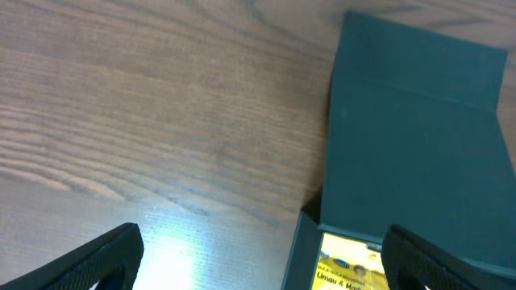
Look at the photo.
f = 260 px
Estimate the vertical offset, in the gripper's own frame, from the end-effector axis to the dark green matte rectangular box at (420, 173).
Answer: down 6.4 centimetres
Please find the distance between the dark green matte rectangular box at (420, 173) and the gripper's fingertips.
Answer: about 22.3 centimetres
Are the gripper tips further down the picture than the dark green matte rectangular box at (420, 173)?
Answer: yes
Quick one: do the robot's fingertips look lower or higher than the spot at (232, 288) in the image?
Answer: higher
